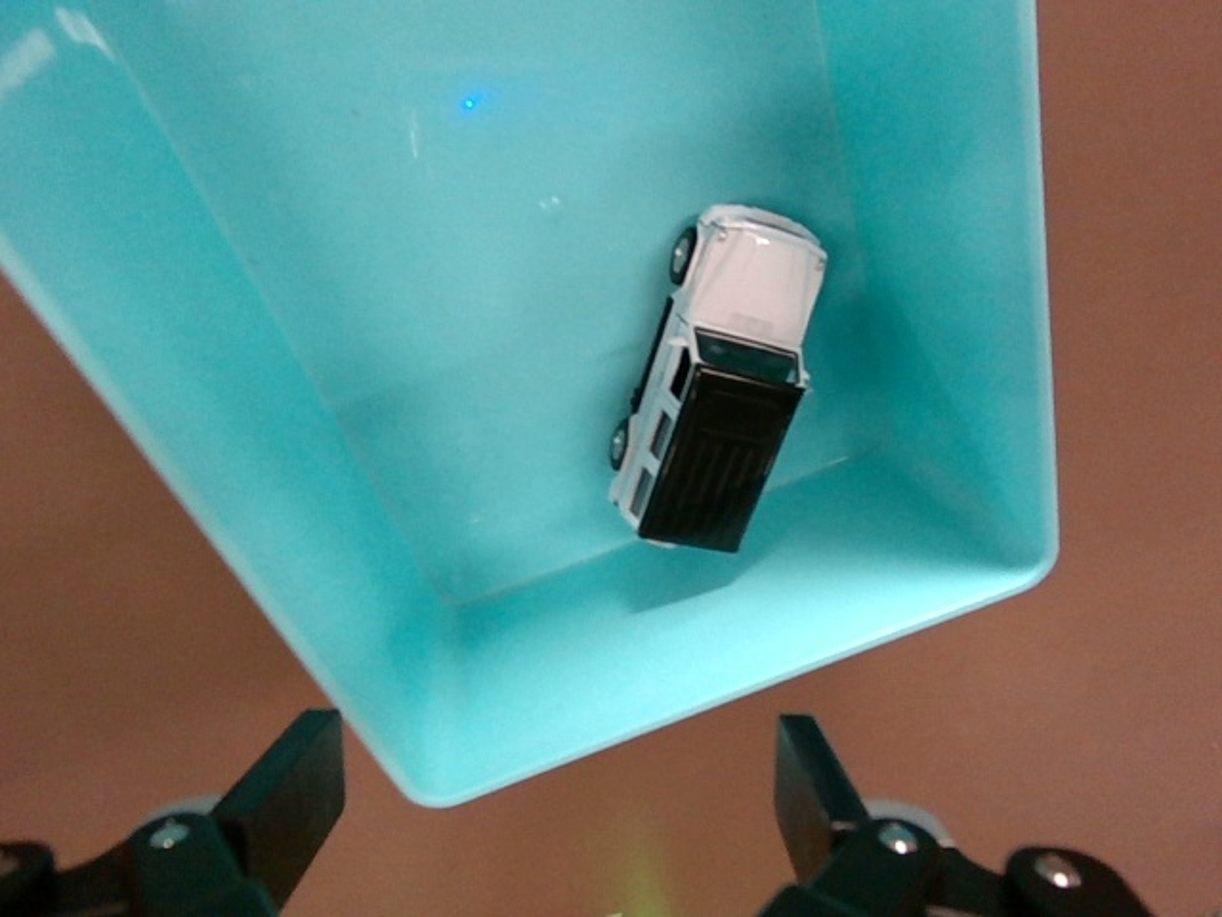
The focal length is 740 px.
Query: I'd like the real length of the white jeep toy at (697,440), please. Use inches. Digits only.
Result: 5.0
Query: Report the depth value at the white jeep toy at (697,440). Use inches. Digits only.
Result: 10.5
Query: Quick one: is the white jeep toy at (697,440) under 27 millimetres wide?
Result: no
